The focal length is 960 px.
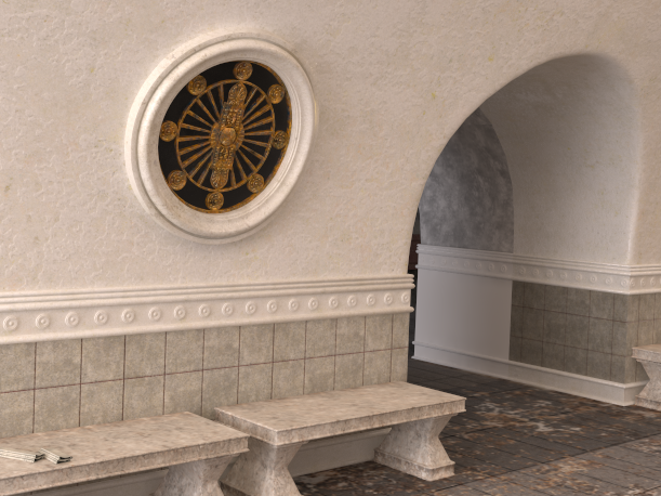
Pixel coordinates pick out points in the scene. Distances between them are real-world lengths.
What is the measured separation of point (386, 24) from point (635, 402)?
453 cm

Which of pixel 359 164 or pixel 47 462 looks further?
pixel 359 164

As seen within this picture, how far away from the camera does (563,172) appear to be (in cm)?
871

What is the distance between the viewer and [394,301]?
650 centimetres

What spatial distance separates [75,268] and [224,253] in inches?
36.2

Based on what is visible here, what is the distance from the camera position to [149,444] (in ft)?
15.7

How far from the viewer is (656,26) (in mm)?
7041

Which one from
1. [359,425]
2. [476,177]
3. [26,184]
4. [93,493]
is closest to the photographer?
[26,184]

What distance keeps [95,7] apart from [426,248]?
20.1 feet

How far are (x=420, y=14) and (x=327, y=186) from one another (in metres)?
1.19

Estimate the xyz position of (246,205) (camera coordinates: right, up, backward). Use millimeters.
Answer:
(-490, 249, -5578)

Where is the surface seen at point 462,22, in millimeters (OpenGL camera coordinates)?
(827, 1414, -5955)

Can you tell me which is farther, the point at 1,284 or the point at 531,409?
the point at 531,409

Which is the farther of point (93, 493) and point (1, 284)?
point (93, 493)

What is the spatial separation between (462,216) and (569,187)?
4.53ft

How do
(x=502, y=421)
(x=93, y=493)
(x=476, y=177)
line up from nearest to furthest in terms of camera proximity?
1. (x=93, y=493)
2. (x=502, y=421)
3. (x=476, y=177)

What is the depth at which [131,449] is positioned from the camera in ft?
15.4

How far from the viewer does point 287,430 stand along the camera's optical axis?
17.1 feet

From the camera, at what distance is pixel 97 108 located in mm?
4837

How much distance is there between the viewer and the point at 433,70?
609 cm

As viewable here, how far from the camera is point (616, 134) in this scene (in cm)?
805

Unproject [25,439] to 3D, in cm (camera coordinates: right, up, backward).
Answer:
(-151, -94, -481)

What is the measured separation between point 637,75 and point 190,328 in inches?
162
